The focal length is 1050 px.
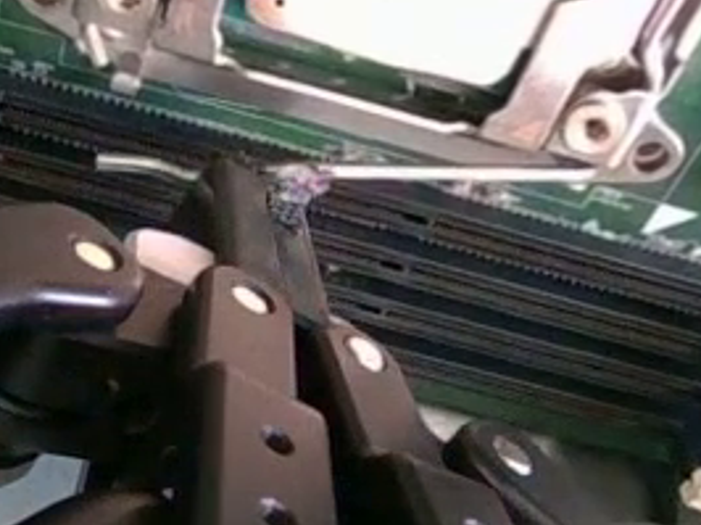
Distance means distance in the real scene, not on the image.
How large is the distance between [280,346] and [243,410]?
1.9cm

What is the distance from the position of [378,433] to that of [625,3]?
0.070 m

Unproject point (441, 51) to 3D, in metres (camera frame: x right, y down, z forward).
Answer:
(0.012, -0.029, 0.148)

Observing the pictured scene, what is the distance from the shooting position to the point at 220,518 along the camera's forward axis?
77 mm

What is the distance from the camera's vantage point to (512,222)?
175mm

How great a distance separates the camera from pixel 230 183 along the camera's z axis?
14.5 cm

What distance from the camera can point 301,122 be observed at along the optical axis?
165 mm

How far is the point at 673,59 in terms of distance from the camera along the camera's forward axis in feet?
0.501

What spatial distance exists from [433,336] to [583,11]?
66mm

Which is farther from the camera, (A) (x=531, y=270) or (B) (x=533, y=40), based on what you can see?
(A) (x=531, y=270)

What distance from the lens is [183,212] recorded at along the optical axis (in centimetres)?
15.1

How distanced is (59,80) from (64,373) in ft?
0.231

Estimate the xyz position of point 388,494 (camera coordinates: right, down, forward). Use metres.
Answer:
(0.003, 0.022, 0.100)

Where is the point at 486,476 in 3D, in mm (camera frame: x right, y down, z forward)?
(14, 23, 114)

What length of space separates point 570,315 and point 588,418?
0.091 ft

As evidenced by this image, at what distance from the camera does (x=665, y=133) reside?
165mm

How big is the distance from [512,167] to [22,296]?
9.2 centimetres

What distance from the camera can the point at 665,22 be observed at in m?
0.149

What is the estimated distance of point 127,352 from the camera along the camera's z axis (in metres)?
0.106
